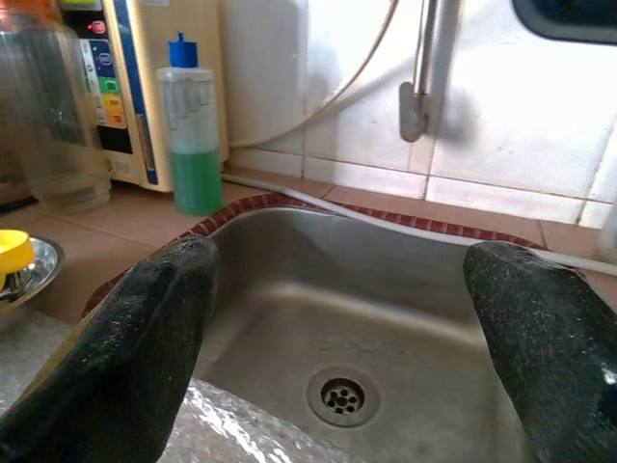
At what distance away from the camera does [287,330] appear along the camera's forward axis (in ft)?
1.712

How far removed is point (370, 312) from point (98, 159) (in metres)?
0.407

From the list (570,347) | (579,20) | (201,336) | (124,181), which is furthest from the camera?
(124,181)

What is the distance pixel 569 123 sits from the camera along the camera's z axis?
44.1cm

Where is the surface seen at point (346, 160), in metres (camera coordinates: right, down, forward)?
(0.056, -0.096, 0.560)

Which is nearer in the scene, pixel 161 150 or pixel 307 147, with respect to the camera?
pixel 161 150

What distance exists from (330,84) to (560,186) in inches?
12.52

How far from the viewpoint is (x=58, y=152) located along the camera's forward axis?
46.1cm

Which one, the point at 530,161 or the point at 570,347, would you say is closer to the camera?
the point at 570,347

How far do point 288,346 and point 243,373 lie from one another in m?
0.067

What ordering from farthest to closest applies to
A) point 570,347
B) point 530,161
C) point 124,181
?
1. point 124,181
2. point 530,161
3. point 570,347

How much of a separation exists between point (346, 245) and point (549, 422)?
44.5cm

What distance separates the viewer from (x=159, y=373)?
0.215 ft

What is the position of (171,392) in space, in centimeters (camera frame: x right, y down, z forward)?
(-2.5, 3.0, 7.1)

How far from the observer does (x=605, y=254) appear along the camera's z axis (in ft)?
1.292

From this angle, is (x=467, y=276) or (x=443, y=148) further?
(x=443, y=148)

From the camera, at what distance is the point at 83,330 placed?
0.060m

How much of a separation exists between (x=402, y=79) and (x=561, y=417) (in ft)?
1.583

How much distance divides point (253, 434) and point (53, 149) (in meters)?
0.425

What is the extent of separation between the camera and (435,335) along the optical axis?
0.499 metres

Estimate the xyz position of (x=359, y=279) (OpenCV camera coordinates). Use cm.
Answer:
(7.0, 7.1, 52.7)

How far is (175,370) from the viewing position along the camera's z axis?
72mm

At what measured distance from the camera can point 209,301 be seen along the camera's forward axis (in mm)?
92
